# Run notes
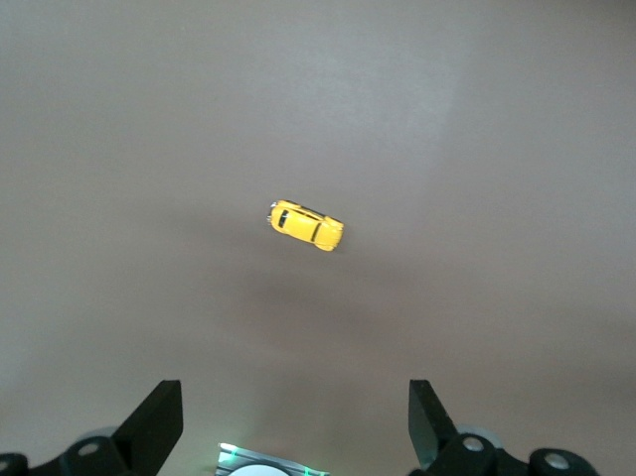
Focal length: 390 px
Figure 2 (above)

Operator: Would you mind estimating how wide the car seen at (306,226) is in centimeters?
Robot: 4.5
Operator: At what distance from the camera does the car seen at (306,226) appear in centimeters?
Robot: 53.8
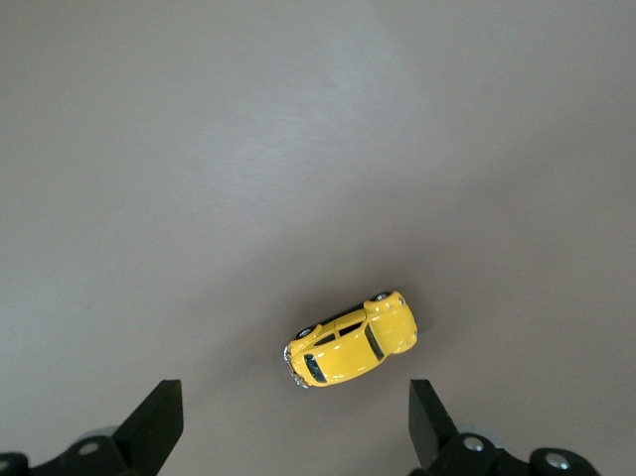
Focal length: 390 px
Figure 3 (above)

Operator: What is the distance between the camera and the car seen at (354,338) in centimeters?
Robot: 28.8
